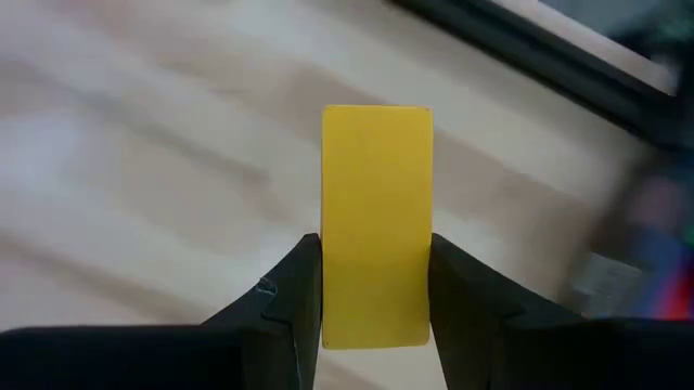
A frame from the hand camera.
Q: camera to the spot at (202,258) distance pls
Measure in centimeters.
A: 22 centimeters
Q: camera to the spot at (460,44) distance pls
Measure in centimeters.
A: 21 centimeters
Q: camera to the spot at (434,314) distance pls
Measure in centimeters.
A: 9 centimeters
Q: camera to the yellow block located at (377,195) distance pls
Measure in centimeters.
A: 9 centimeters
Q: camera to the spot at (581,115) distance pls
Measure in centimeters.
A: 21 centimeters
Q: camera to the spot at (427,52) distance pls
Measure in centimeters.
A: 21 centimeters
